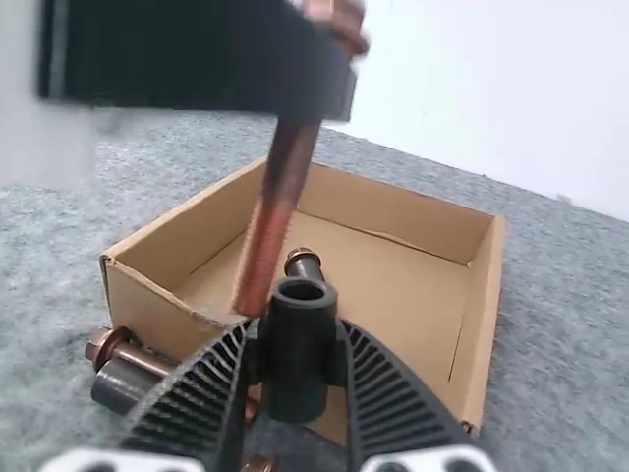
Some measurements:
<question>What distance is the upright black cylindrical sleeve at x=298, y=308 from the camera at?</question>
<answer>0.115 m</answer>
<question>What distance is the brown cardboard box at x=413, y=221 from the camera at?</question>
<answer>0.281 m</answer>
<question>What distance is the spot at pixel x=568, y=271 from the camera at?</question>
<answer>0.298 m</answer>
